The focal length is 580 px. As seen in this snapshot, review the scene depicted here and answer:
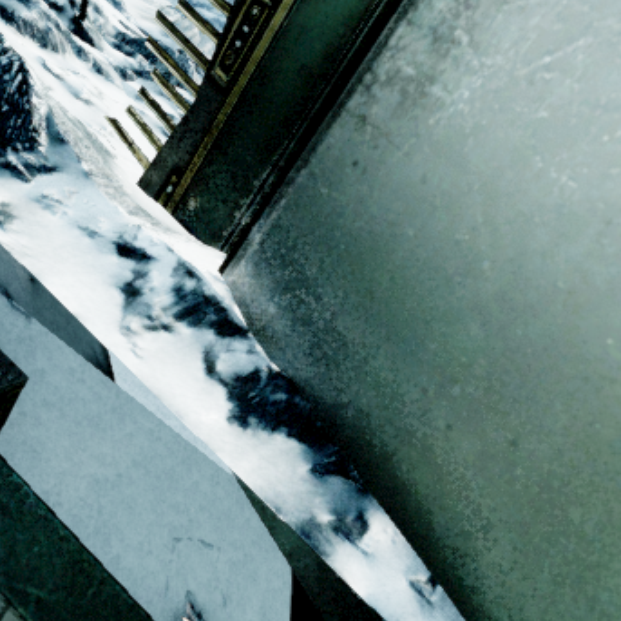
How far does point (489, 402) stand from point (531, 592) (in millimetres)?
276

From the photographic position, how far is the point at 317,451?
3.36 ft

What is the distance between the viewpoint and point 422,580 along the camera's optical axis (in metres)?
0.91

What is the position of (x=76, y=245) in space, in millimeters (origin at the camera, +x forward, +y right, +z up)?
(1086, -442, 121)

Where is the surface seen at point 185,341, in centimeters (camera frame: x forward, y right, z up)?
(107, -23, -6)

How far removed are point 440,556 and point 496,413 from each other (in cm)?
25

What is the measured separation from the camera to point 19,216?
105 centimetres

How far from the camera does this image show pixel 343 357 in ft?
3.44

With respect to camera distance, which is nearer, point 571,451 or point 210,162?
point 571,451

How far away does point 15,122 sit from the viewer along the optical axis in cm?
116

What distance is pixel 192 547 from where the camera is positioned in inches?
86.0

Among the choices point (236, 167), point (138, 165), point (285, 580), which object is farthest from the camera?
point (285, 580)

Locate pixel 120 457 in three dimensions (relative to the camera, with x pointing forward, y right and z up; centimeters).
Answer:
(199, -66, -52)

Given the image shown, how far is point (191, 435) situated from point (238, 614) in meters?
4.67

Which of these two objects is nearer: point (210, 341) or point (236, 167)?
point (210, 341)

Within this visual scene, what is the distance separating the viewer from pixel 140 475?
6.74 feet

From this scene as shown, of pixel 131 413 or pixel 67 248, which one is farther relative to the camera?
pixel 131 413

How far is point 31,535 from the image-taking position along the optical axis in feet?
2.78

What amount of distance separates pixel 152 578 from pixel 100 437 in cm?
50

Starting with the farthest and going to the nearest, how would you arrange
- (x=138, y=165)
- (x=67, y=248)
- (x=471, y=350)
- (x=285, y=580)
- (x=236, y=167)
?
(x=285, y=580) → (x=138, y=165) → (x=236, y=167) → (x=67, y=248) → (x=471, y=350)

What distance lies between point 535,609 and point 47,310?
2.44 meters

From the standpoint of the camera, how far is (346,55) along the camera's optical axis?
3.94 ft

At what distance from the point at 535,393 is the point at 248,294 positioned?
0.59 metres
